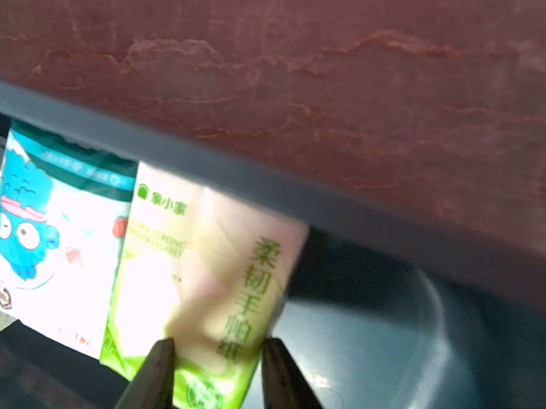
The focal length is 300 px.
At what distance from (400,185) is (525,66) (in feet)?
0.138

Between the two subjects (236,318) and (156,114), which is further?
(156,114)

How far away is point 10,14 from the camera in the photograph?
110mm

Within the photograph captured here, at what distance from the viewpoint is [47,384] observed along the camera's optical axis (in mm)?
142

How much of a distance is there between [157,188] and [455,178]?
0.090 m

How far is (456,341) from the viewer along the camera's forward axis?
107 millimetres

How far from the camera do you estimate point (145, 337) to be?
9.2 centimetres

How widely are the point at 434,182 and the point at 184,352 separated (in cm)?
9.2

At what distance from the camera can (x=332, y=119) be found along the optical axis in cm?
10.4

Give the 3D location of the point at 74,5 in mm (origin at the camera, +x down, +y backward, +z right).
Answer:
(-77, -106, -82)

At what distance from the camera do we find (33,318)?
98 millimetres

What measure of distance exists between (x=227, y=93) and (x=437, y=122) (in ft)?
0.219

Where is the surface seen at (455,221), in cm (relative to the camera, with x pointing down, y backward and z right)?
(0.4, -10.6, 5.5)

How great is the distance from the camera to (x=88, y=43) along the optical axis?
0.108m

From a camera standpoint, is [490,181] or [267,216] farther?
[490,181]

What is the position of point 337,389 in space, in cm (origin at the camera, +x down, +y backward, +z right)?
(6.3, -11.9, 2.2)

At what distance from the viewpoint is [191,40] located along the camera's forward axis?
103 mm

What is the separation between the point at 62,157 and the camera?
85mm

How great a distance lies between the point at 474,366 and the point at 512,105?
0.071 metres
